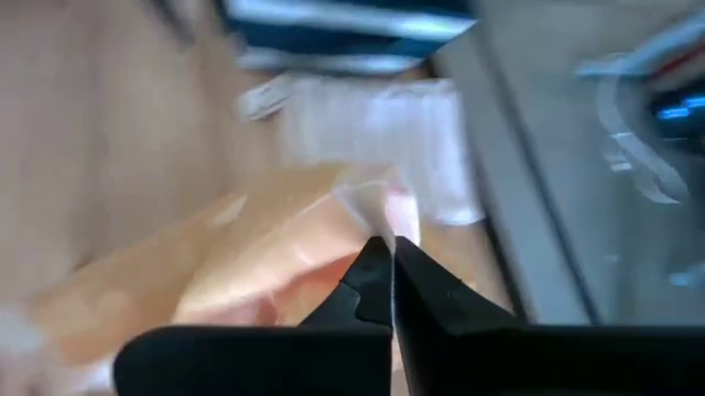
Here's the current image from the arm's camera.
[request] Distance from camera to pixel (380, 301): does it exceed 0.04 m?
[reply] yes
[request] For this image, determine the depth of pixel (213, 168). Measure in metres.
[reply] Roughly 0.370 m from the viewpoint.
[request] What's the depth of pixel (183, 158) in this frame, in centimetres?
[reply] Depth: 36.2 cm.
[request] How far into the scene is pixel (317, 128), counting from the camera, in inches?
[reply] 17.1 in, roughly.
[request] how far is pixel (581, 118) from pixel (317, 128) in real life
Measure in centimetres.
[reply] roughly 206.8 cm
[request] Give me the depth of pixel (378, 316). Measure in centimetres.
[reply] Estimated at 6.1 cm.
